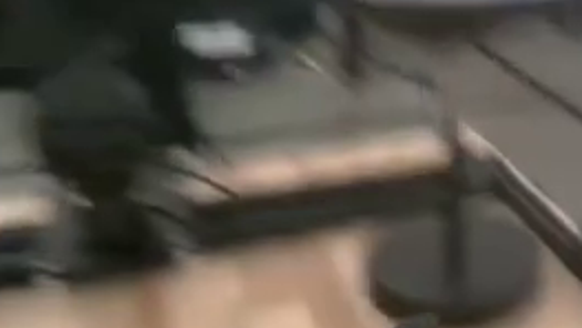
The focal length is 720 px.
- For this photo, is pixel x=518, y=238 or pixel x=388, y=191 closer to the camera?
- Pixel x=518, y=238.
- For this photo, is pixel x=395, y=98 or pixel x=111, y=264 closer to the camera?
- Pixel x=111, y=264.
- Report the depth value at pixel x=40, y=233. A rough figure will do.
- 0.70 m.
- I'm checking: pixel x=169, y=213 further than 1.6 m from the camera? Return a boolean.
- False
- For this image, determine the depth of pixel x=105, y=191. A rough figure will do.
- 0.65 m.
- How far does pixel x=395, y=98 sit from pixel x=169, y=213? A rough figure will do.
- 2.44 m.
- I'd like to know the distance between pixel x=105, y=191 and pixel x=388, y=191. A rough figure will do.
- 0.26 m.
